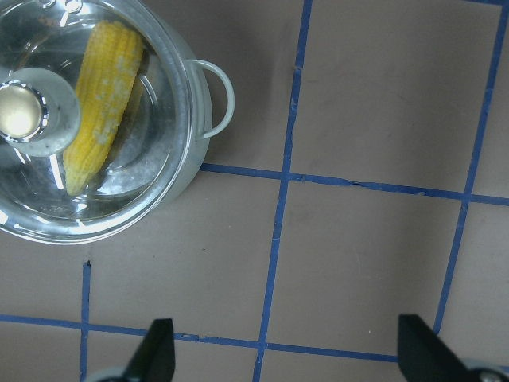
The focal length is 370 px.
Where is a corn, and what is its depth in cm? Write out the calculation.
Location: (114, 52)
Endpoints: (71, 195), (122, 25)
Apparent span = √((122 − 71)² + (195 − 25)²) = 177 px
Physical span ≈ 18.4 cm
Depth = focal length × physical span / apparent span = 370 × 18.4 / 177 = 38.5 cm
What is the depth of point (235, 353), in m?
0.518
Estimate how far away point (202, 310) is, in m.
0.507
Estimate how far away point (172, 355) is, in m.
0.145
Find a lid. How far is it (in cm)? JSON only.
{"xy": [44, 33], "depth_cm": 37.7}
